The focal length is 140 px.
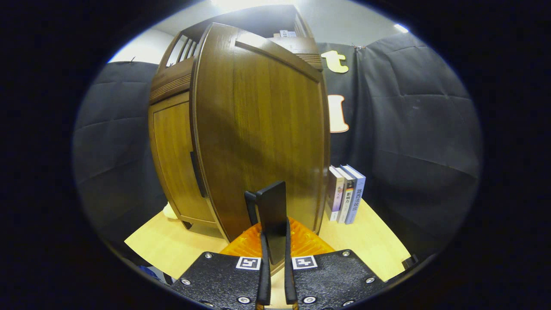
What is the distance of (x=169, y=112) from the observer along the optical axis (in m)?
0.298

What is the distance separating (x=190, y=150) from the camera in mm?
329

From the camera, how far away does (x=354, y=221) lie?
466 mm

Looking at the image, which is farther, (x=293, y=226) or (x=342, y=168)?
(x=342, y=168)

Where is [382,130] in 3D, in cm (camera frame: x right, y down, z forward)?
(63.3, -18.9, 63.5)

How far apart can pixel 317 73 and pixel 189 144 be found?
1.258ft

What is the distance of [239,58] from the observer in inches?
4.50

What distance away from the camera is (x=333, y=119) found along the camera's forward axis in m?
0.838

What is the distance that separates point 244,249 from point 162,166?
0.462m

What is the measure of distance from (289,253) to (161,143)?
47.7 centimetres

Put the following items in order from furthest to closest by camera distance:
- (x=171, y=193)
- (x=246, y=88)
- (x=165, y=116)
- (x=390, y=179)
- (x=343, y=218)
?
(x=390, y=179) → (x=343, y=218) → (x=171, y=193) → (x=165, y=116) → (x=246, y=88)

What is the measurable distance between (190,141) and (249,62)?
0.292m

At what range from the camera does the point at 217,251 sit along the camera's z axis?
346 millimetres

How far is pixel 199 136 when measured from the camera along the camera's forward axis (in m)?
0.110

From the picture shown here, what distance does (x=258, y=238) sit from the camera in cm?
9.5

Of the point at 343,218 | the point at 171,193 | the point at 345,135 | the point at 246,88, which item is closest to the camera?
the point at 246,88

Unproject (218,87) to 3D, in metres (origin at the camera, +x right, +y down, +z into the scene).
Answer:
(-0.057, -0.079, 0.110)

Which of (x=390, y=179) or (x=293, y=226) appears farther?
(x=390, y=179)

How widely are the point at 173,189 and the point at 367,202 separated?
1.092 meters

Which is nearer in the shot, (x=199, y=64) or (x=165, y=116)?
(x=199, y=64)

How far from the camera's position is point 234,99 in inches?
5.00

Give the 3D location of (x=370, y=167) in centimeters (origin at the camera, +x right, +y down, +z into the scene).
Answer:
(61.8, 6.9, 75.1)

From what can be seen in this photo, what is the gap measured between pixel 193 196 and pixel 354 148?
1.036m
